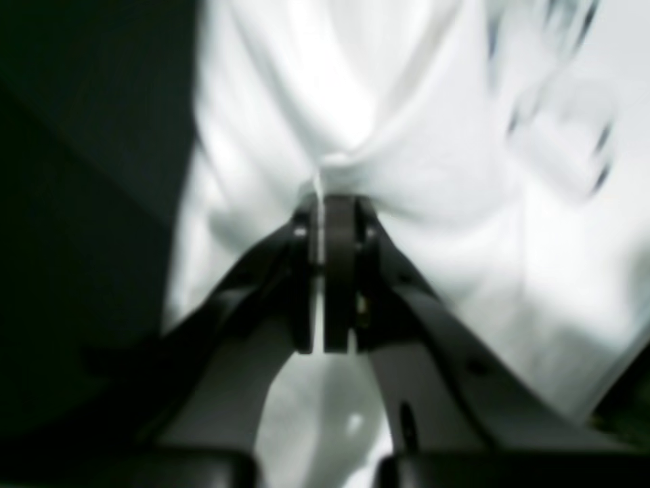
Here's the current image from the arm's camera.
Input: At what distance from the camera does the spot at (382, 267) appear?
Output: 8.9 centimeters
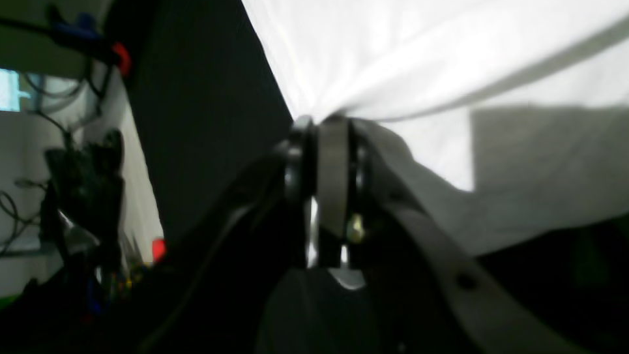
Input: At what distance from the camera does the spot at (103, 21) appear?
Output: 62.0 centimeters
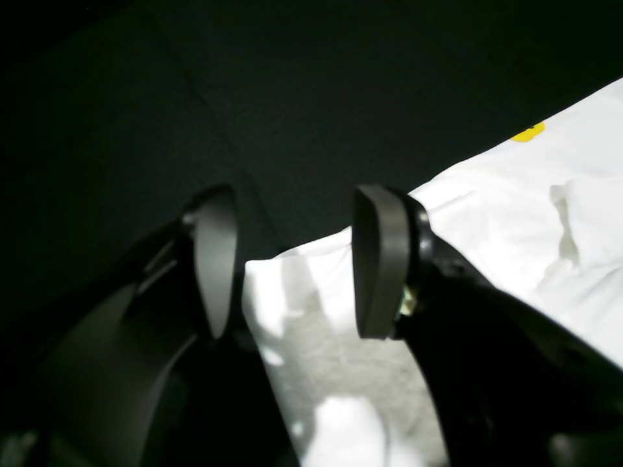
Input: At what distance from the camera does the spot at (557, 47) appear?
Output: 31.4 centimeters
